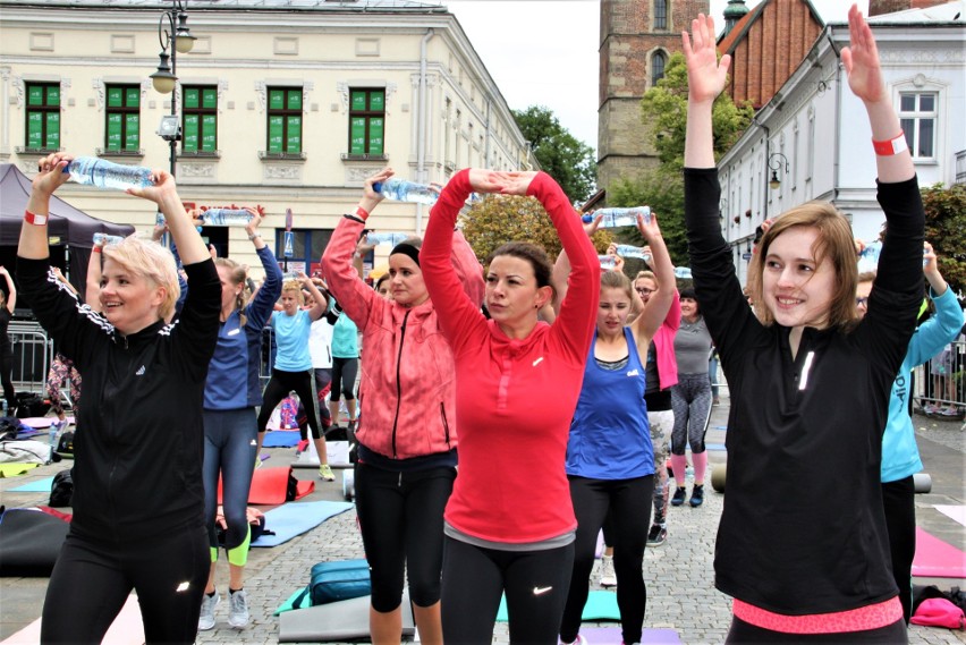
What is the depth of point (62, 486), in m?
8.656
